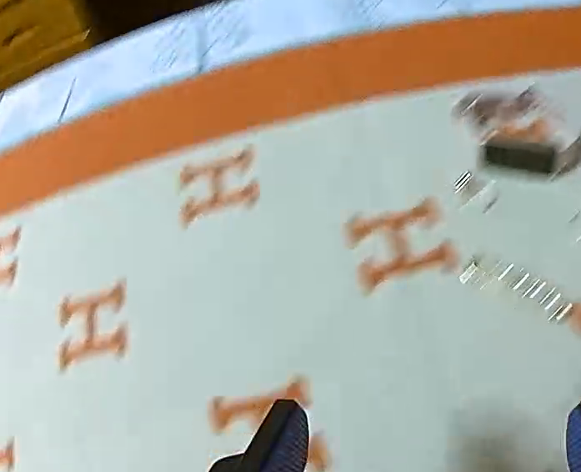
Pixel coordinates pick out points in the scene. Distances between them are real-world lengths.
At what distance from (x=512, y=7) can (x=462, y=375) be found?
0.30m

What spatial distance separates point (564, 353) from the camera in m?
0.20

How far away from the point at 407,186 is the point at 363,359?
10.0 cm

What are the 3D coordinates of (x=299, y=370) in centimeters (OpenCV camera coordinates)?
(0.3, 6.0, 22.7)

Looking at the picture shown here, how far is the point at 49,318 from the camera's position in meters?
0.28

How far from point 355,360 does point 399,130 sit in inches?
5.65

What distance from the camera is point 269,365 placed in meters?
0.23

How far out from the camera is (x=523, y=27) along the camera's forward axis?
0.34 meters

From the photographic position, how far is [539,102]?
27.7 centimetres

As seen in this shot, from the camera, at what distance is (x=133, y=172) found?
32.9cm

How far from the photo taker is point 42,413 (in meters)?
0.25

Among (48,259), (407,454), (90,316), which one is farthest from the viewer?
(48,259)

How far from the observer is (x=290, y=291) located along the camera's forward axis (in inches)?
9.90

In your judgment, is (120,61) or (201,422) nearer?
(201,422)

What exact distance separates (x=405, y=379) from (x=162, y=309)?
130 mm

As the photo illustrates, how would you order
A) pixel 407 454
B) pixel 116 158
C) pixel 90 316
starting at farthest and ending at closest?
pixel 116 158
pixel 90 316
pixel 407 454

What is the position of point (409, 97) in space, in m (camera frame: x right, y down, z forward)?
(0.072, -0.088, 0.311)

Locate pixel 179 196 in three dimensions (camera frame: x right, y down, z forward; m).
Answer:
(-0.068, -0.024, 0.306)

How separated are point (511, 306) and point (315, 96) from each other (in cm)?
18.8

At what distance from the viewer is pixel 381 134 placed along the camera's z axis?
298 mm

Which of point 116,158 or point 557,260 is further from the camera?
point 116,158

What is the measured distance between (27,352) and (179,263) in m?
0.11

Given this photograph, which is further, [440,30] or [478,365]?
[440,30]
